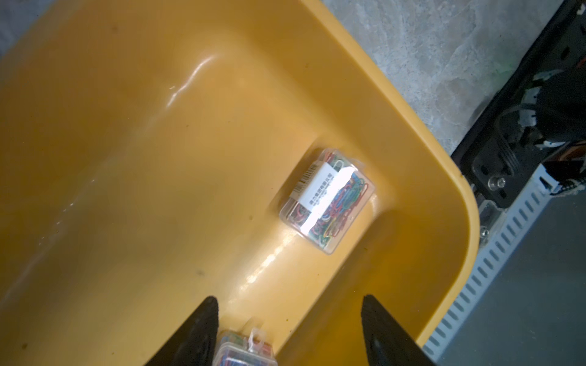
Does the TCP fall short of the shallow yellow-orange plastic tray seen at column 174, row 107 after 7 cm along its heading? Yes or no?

Yes

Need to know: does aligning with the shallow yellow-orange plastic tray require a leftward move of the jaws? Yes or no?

Yes

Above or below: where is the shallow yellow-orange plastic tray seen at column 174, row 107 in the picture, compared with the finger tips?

Above

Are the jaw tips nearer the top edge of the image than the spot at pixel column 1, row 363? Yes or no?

Yes

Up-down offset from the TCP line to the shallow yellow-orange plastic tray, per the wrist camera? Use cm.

Up by 6.9 cm

